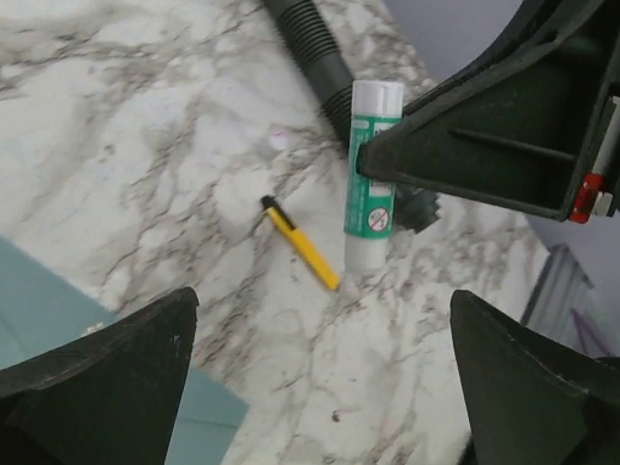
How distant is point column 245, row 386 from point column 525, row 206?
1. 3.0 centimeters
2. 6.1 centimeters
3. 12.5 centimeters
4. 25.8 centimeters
4
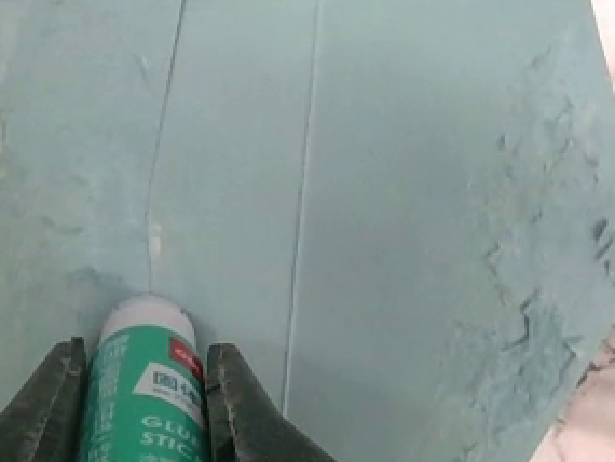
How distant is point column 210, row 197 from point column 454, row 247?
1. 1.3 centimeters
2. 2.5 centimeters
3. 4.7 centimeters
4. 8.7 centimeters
3
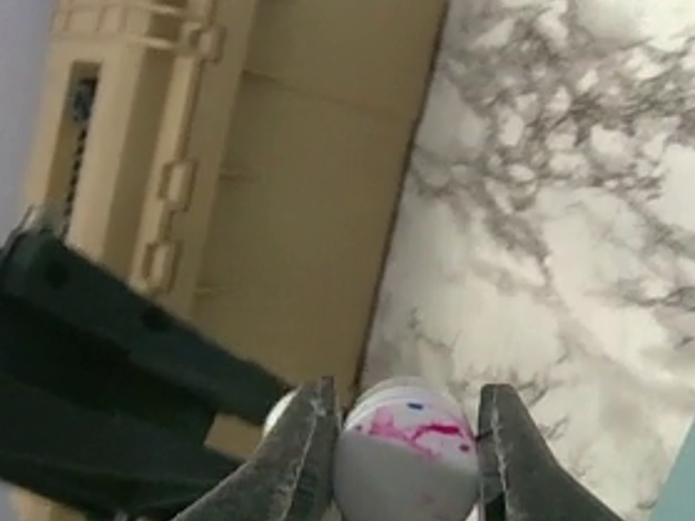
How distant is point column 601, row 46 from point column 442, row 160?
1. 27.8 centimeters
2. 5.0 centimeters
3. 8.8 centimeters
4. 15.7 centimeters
4
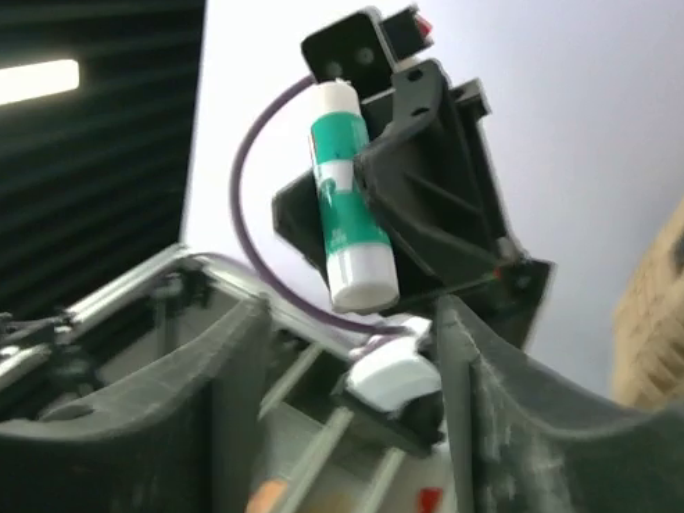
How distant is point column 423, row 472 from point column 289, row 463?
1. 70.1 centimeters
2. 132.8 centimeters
1
